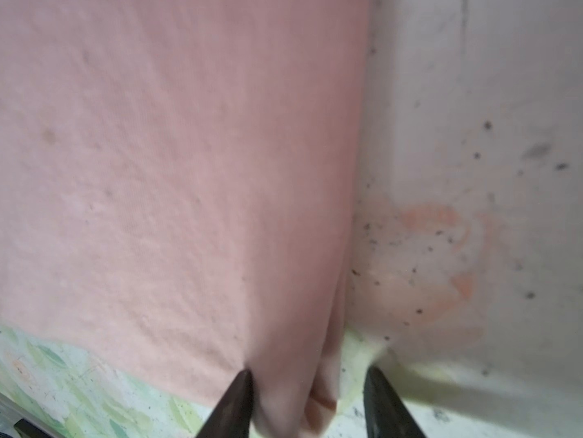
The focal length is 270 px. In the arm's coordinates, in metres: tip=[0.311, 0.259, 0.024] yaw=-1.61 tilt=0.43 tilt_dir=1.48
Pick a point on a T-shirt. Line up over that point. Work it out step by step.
T-shirt: pixel (137, 160)
Where the gripper would land: (306, 386)
Gap right in the picture ≈ -0.042 m
Gap up in the picture ≈ 0.070 m
Picture right, in the arm's axes = (cos(yaw), sin(yaw)) = (cos(-1.61), sin(-1.61)) = (-0.039, -0.999)
Picture up, in the arm's axes = (-sin(yaw), cos(yaw)) = (0.999, -0.039)
Move = gap right × picture right + gap up × picture up = -0.042 × (-0.039, -0.999) + 0.070 × (0.999, -0.039) = (0.072, 0.039) m
Target = tip + move = (0.311, 0.259) + (0.072, 0.039) = (0.383, 0.298) m
Distance to move = √(0.072² + 0.039²) = 0.082 m
Lined up to begin with (within 0.02 m)? 0.082 ≥ 0.02, so no
